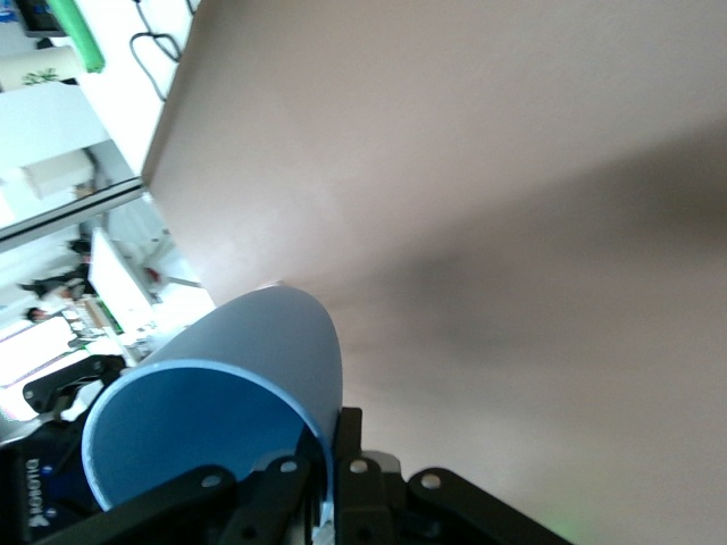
Please tell me the depth of pixel (680, 494) as seen from the camera. Answer in centimetres. Digits only. 41.5
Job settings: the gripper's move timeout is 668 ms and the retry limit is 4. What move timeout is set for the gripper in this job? The gripper's move timeout is set to 668 ms.
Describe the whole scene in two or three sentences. A black robotic gripper is at a light blue cup, whose open end faces the camera. A large plain, pale surface with a soft shadow fills most of the right side. The view is tilted, and a bright, blurry room with people and white furniture shows on the left.
I want to know how far the cup located at (217, 392) is from the camera. Answer in centimetres. Digits only. 20.2
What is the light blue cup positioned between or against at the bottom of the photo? The black gripper's fingers
Determine whether pixel (544, 59) or pixel (601, 403) is closer to the camera. pixel (544, 59)
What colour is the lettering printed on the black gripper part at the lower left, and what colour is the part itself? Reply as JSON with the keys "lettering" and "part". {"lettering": "white", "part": "black"}
